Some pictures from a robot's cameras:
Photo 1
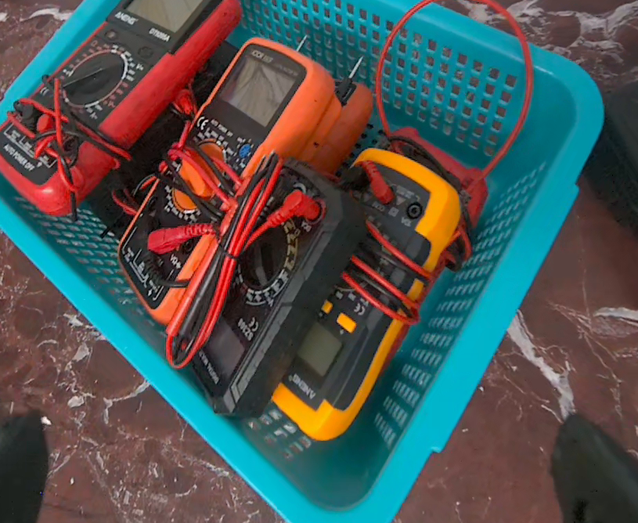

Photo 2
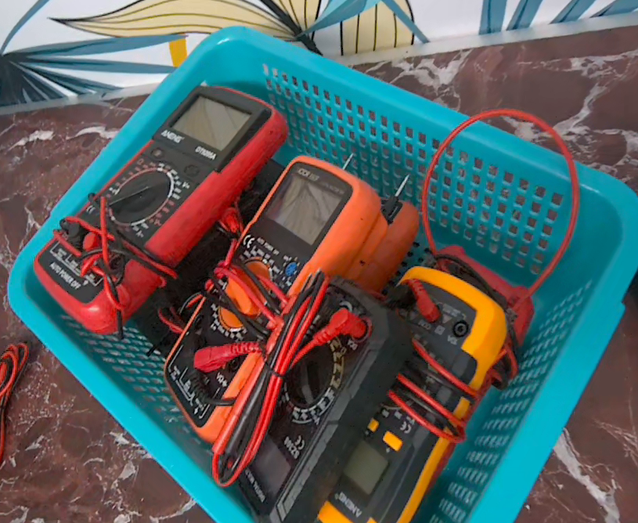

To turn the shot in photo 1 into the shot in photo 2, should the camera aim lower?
no
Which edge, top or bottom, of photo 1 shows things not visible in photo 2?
bottom
